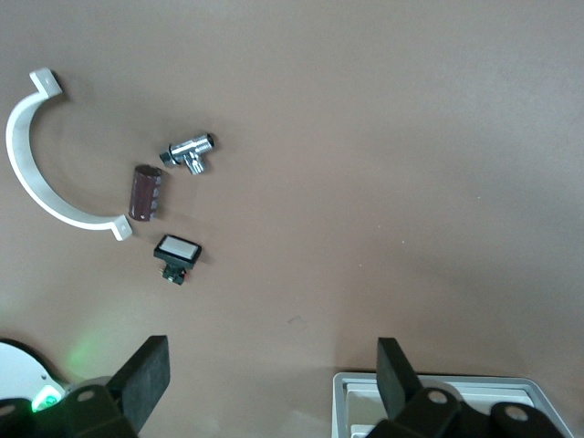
the brown cylinder major axis length: 3in
distance camera to the white curved clip: 17in
the white curved clip seen at (x=33, y=182) ↔ the chrome fitting seen at (x=189, y=151) distance: 8in
